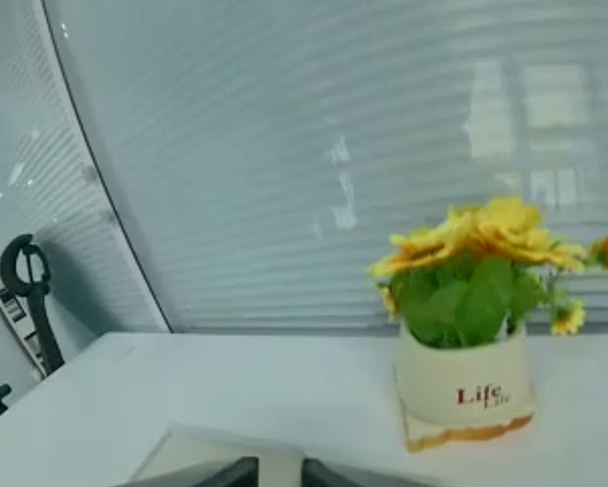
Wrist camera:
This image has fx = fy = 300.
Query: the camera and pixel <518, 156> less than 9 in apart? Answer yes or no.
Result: no
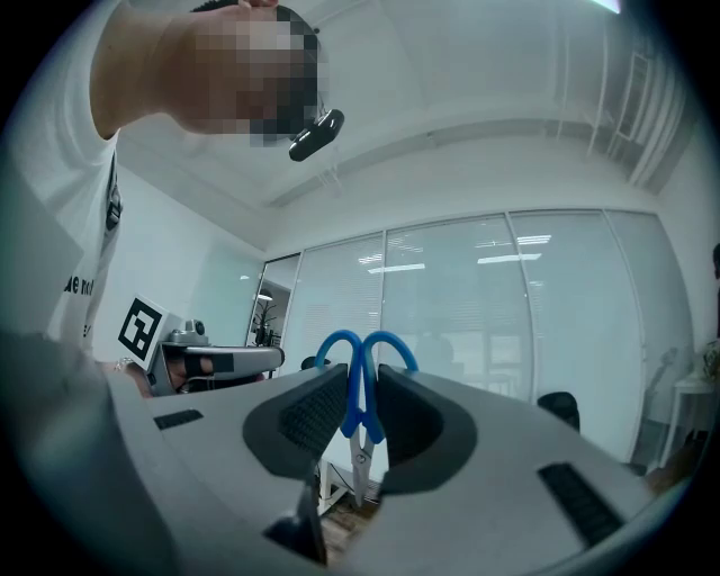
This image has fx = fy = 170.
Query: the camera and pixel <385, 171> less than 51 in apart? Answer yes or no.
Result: no
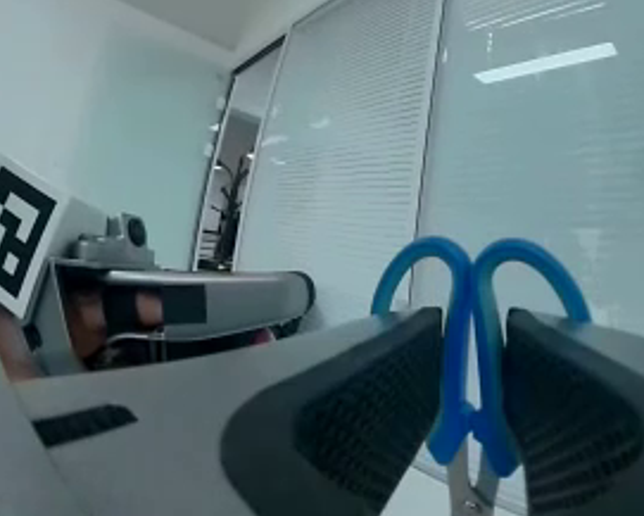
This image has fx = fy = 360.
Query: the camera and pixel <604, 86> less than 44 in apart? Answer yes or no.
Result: yes
